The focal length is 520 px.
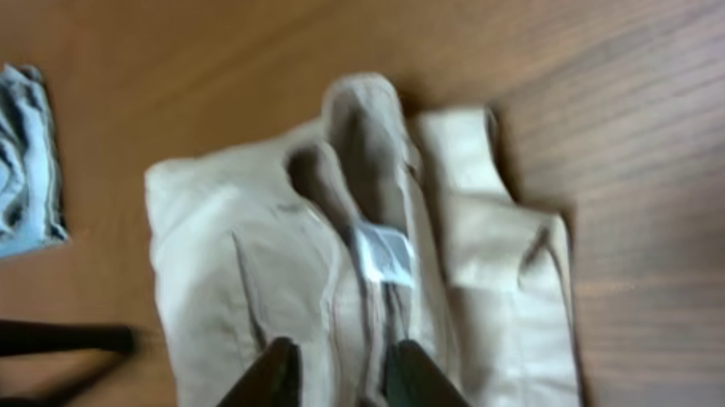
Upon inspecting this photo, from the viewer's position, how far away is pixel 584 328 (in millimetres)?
282

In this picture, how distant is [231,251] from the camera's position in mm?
338

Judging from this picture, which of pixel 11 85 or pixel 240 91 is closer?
pixel 240 91

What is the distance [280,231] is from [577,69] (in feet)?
0.624

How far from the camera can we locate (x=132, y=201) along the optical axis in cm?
50.4

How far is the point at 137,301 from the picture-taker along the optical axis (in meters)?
0.516

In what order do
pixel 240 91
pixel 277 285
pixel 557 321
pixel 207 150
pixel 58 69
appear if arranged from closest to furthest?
pixel 557 321
pixel 277 285
pixel 240 91
pixel 207 150
pixel 58 69

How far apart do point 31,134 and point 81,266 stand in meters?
0.167

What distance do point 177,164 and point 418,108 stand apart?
17.2 centimetres

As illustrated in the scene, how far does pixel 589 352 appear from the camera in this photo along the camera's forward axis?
0.925 ft

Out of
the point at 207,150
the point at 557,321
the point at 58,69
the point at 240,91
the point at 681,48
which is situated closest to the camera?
the point at 681,48

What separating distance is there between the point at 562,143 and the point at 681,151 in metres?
0.054

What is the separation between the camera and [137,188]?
498mm

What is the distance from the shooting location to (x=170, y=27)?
1.470 ft

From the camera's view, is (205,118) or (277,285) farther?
(205,118)

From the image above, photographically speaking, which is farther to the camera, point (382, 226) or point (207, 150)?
point (207, 150)

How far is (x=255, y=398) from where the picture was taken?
0.233 feet

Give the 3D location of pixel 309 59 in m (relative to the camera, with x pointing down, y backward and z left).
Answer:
(-0.103, -0.365, 0.039)

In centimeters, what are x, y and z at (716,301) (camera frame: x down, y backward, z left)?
(4.5, -24.8, -16.5)

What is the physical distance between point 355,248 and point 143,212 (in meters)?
0.295

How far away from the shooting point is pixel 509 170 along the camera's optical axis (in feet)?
0.966

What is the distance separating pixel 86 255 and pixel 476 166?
1.535ft

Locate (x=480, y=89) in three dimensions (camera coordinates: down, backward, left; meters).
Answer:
(-0.066, -0.298, -0.068)
